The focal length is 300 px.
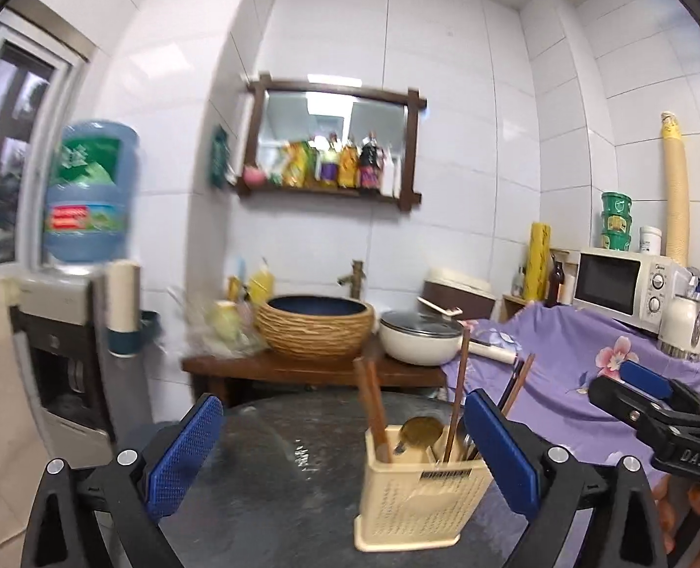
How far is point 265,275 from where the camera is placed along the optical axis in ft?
3.738

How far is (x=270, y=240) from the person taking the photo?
1.190 meters

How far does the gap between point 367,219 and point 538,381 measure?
0.883m

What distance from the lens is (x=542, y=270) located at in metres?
1.136

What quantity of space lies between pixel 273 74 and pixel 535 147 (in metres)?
1.341

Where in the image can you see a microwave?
(616, 284)

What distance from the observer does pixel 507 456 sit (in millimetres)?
70

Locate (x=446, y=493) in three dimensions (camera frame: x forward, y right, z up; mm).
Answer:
(240, 99, -209)

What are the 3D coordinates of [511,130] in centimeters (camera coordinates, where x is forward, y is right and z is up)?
(123.7, 81.9, 79.7)

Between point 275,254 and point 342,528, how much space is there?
1049mm

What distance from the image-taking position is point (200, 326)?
79.8cm

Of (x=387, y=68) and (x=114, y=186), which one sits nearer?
(x=114, y=186)

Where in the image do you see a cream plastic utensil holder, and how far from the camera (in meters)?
(419, 501), 0.241 meters

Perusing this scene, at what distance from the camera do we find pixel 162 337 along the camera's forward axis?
2.471ft

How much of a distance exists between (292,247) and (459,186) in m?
0.784

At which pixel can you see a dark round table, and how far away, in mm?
(277, 492), 345 mm

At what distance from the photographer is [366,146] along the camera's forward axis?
42.63 inches

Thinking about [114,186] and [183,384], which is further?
[183,384]

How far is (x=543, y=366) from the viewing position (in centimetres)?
79.2

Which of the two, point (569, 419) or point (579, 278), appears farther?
point (579, 278)
